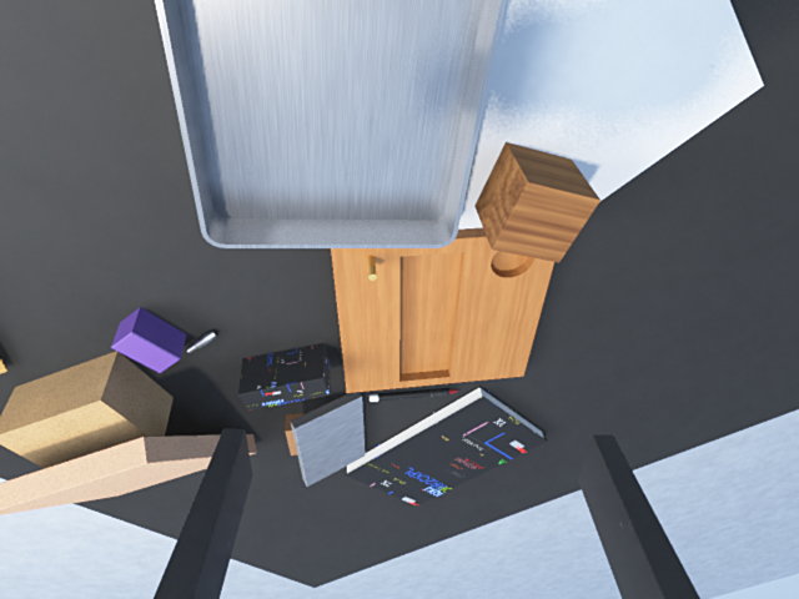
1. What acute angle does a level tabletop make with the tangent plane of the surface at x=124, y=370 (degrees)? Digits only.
90
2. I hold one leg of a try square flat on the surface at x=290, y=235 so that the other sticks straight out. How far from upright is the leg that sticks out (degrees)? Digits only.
90
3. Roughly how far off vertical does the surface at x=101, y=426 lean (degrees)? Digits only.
90
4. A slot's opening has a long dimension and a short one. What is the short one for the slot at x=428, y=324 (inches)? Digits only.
1.9
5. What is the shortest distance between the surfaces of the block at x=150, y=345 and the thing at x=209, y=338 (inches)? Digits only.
0.3
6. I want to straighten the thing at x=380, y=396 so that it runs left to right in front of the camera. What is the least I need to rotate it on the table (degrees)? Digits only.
2
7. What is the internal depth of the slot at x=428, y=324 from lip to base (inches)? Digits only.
0.4
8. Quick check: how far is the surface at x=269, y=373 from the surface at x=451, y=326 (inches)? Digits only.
6.4
